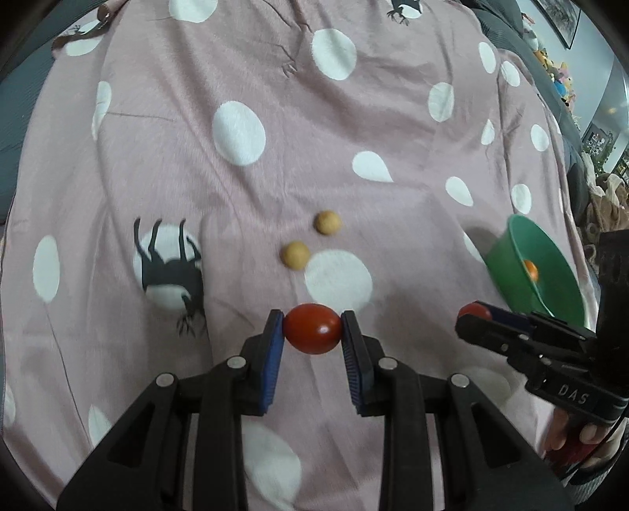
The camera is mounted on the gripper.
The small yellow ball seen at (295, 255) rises 1.8 cm from the bed.
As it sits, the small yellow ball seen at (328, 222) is 2.2 cm tall.
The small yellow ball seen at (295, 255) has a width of 2.7 cm.
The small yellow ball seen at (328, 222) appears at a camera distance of 25.5 cm.
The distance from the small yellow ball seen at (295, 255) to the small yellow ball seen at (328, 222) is 5.7 cm.
